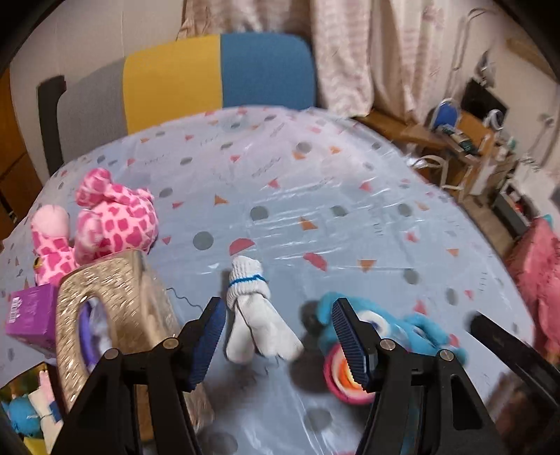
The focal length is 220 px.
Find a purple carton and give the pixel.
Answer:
(32, 315)

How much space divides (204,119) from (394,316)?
0.691 m

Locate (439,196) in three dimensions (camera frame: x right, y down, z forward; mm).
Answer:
(426, -126, 439)

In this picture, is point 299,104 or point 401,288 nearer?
point 401,288

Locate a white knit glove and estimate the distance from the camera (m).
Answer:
(259,315), 0.214 m

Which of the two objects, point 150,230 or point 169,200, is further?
point 169,200

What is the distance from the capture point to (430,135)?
783mm

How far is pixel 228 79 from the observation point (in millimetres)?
582

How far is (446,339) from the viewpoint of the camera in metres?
0.178

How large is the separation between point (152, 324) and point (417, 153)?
1169mm

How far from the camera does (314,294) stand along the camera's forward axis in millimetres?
266

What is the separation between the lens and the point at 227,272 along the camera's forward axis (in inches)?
10.79

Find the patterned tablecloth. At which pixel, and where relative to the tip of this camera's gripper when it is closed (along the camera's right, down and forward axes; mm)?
[315, 196], offset (67, -121, 244)

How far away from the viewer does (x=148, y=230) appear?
0.234m

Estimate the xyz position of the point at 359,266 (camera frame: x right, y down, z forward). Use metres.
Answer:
(0.118, 0.032, 0.296)

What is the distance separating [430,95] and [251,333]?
157.0 cm

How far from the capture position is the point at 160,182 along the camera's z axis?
1.312 feet

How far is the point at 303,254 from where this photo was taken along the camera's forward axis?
303 mm

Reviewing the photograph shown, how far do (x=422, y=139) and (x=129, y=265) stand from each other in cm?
105.6

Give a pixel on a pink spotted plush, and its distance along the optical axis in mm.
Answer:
(112,220), 195 mm

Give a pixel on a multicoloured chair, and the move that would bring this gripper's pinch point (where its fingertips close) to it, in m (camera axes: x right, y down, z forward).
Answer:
(217, 73), offset (-0.213, -0.636, 0.426)

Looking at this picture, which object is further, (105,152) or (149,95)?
(149,95)

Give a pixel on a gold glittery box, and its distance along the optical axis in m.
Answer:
(105, 304), 0.125 m
